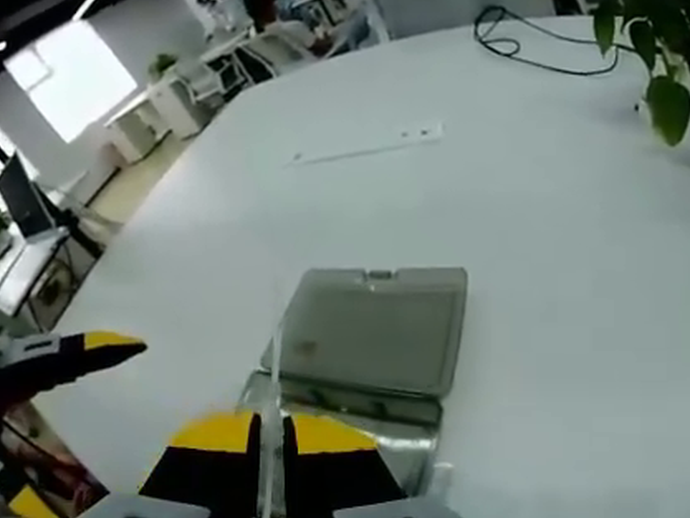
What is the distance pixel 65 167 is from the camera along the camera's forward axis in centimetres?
357.3

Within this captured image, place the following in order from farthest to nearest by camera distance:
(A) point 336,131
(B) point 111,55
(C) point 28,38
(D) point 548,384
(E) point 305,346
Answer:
(B) point 111,55, (C) point 28,38, (A) point 336,131, (E) point 305,346, (D) point 548,384

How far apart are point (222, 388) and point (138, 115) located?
491.3 cm

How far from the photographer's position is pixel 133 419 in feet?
1.099

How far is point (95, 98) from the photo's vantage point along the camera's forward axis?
12.582ft

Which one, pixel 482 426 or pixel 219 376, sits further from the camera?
pixel 219 376

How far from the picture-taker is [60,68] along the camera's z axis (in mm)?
3272

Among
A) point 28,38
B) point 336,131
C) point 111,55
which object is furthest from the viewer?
point 111,55

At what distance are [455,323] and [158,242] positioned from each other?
56.4 cm

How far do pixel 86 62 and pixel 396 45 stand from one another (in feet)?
17.635

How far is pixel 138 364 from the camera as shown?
0.396 meters

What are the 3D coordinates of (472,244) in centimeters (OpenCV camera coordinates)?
(13.0, -1.5, 33.9)

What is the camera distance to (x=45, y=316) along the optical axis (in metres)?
2.074

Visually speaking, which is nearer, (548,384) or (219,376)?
(548,384)

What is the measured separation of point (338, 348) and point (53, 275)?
3.526 metres

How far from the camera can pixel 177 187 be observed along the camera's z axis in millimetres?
755

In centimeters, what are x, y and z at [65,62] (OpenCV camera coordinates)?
(-392.8, -300.6, 331.6)

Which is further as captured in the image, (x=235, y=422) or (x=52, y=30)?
(x=52, y=30)

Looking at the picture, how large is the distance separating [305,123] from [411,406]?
61.7 cm

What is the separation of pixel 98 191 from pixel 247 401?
522.6 centimetres

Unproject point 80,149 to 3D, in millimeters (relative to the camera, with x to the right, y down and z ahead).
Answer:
(-3654, -1595, 3737)

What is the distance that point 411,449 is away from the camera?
233mm

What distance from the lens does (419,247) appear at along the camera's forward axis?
0.363 m
